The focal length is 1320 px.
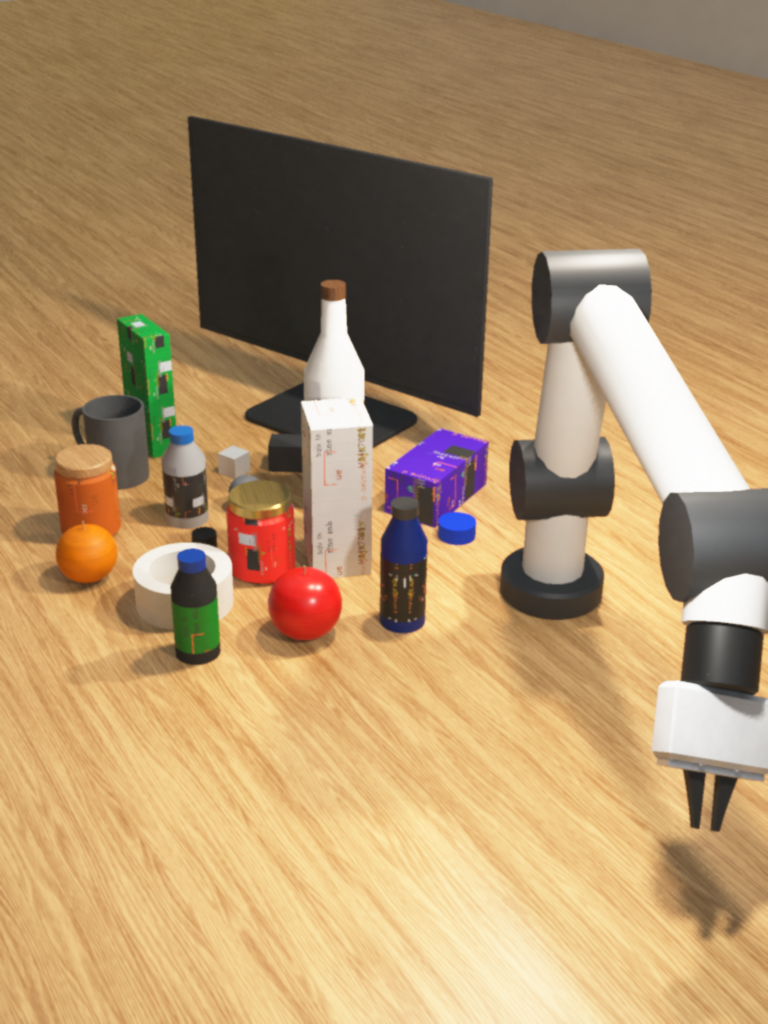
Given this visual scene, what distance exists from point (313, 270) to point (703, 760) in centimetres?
104.6

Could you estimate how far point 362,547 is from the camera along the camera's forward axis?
156.4 cm

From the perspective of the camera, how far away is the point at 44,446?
6.157 feet

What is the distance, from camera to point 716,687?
1.05m

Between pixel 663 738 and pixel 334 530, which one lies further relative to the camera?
pixel 334 530

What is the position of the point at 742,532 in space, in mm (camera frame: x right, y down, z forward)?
(285, 16, 1046)

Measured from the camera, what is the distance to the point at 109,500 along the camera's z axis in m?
1.62

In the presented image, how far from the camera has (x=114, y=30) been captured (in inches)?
193.74

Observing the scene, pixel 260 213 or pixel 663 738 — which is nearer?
pixel 663 738

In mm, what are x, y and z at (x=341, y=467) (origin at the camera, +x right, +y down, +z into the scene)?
(-49, -51, 1507)

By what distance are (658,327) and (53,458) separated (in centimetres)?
108.4

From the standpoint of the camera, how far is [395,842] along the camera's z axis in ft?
3.89

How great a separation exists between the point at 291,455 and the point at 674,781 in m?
0.75

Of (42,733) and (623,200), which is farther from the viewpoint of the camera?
(623,200)

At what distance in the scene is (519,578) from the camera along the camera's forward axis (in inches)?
59.65

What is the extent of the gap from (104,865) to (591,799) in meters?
0.45

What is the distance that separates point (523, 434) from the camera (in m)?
1.93
